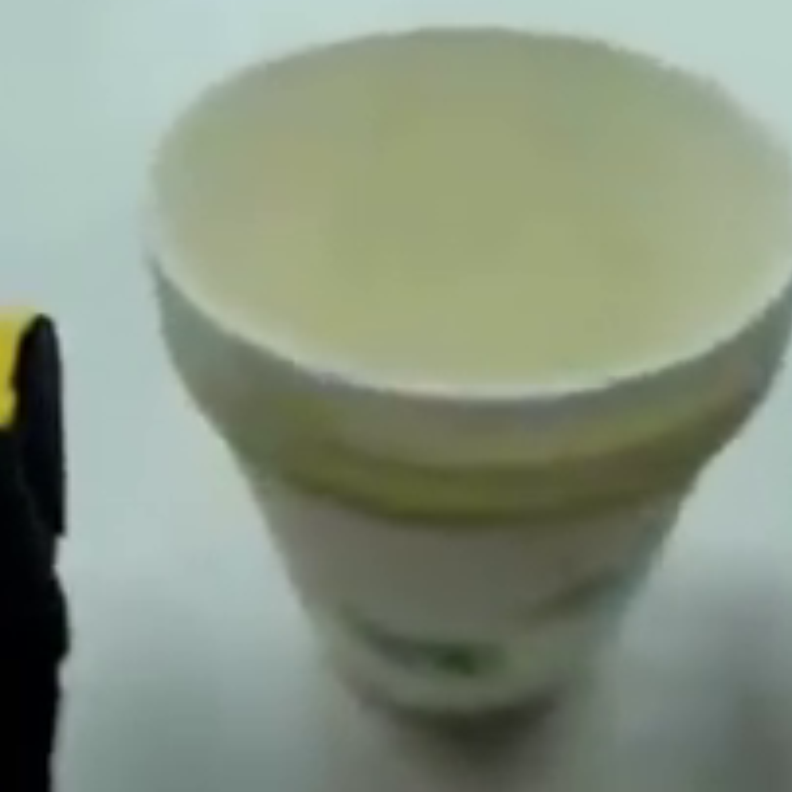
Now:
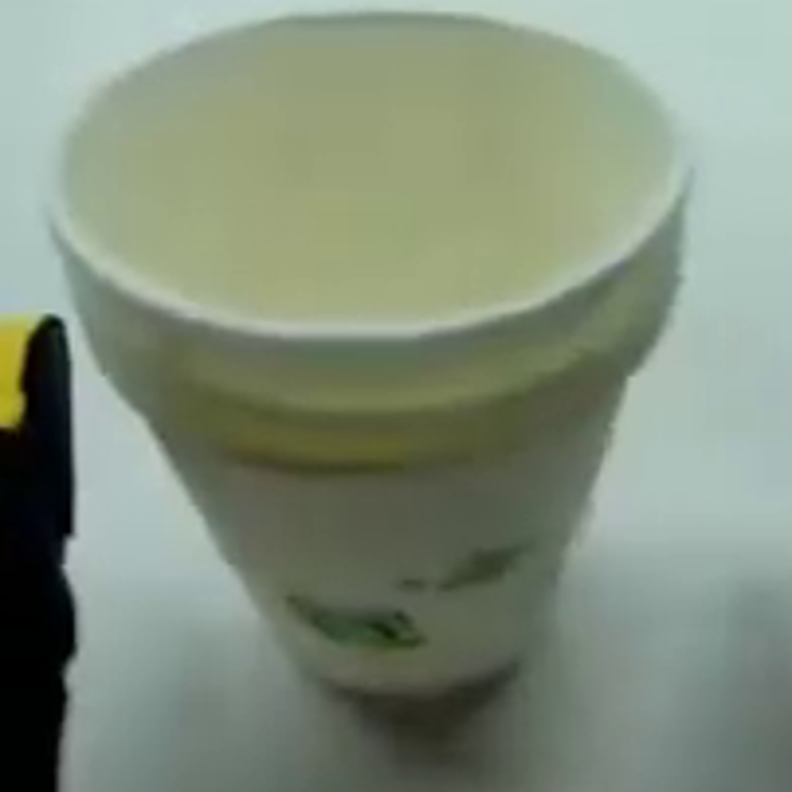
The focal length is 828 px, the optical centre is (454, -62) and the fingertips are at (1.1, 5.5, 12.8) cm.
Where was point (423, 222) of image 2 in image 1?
[520, 253]
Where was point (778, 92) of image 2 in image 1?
out of view
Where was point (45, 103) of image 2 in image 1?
[97, 101]
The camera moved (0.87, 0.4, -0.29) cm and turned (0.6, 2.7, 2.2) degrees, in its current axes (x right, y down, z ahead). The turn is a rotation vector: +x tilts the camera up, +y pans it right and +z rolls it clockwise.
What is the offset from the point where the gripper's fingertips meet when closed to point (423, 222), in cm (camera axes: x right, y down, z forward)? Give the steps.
Match in image 1: (520, 253)
Lens distortion: large, but it mostly cancels out here
Without the rotation = (520, 253) rotated by (-0.6, -2.7, -2.2) degrees = (493, 260)
Parallax in x = 493 − 423 = 70 px
Pixels from centre = 493 − 454 = 39 px
Depth = (focal length × move right − pixels from centre × move ahead) ÷ parallax = (828 × 0.87 − 39 × (-0.29)) ÷ 70 = (720.36 − (-11.31)) ÷ 70 = 731.67 ÷ 70 = 10.5 cm
Right of the camera = (x − centre x) × depth ÷ focal length = (423 − 454) × 10.5 ÷ 828 = -0.4 cm
Down from the camera = (y − centre y) × depth ÷ focal length = (222 − (-62)) × 10.5 ÷ 828 = 3.6 cm
From the fingertips = (right, down, depth) − fingertips = (-0.4, 3.6, 10.5) − (1.1, 5.5, 12.8) = (-1.5, -1.9, -2.3) cm
Between the fingers? no
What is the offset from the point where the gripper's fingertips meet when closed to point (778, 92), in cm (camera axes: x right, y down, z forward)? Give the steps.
Match in image 1: out of view, so can't triangulate
Estimated depth ≈ 31.8 cm
Right of the camera ≈ 13.3 cm
Down from the camera ≈ 6.3 cm
From the fingertips = (right, down, depth) − fingertips = (13.3, 6.3, 31.8) − (1.1, 5.5, 12.8) = (12.2, 0.8, 19.0) cm
Between the fingers? no
